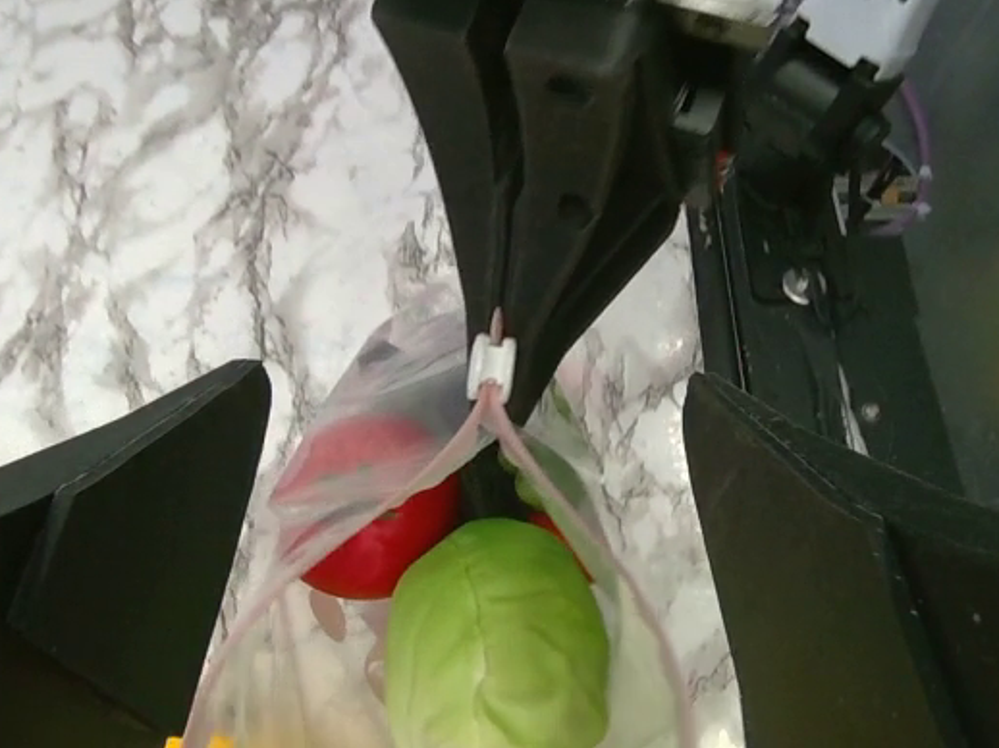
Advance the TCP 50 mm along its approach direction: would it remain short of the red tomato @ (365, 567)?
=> No
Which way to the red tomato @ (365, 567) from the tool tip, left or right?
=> left
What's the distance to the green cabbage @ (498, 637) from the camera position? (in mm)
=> 242
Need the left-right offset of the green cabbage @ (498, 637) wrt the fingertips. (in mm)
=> right 6
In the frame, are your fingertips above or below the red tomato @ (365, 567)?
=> Above
